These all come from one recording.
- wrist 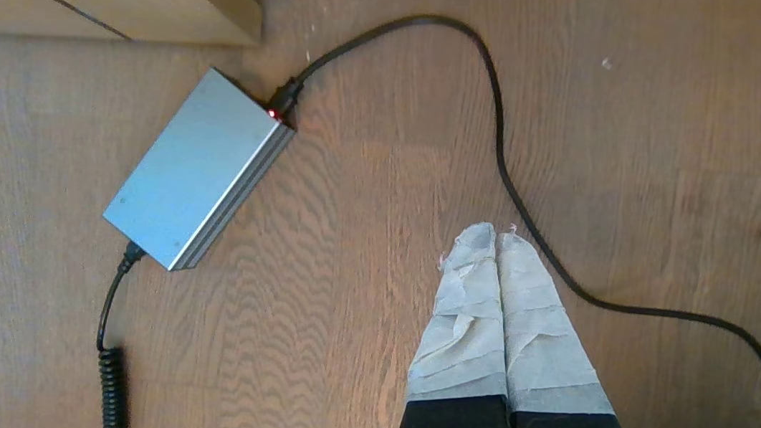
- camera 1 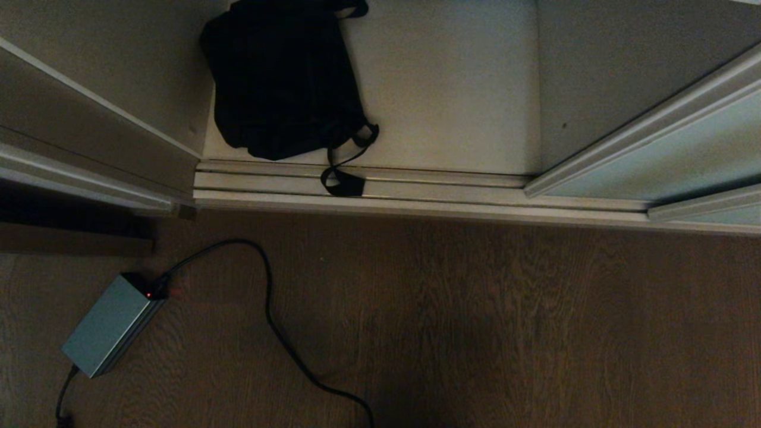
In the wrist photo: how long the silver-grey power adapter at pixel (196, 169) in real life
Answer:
218 mm
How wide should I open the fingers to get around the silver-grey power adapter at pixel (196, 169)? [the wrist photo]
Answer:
115 mm
